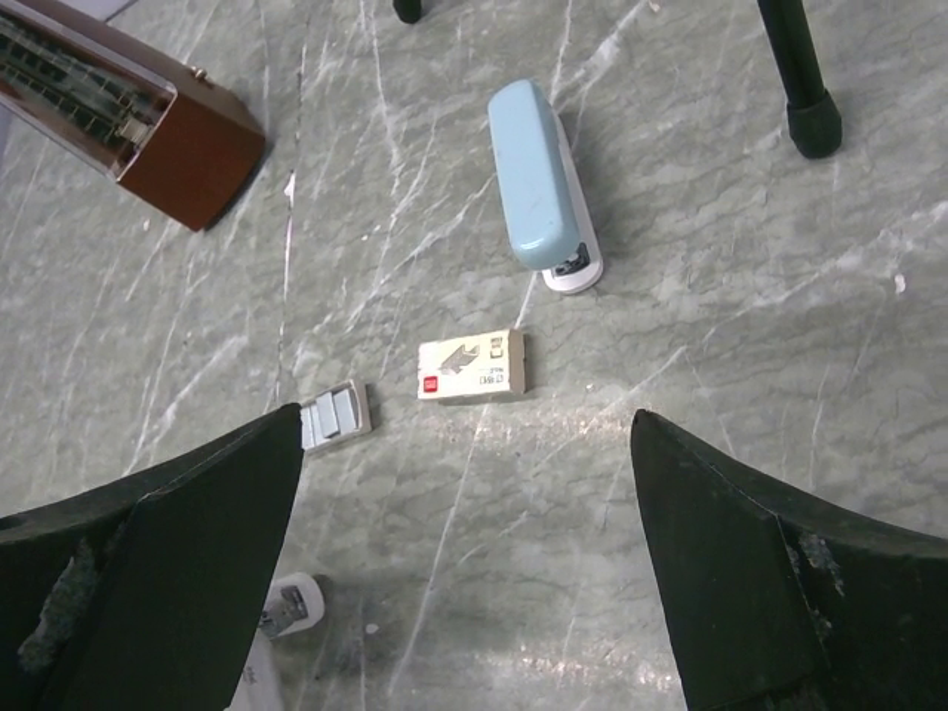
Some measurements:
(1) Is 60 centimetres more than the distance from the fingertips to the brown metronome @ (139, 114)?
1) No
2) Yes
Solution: 2
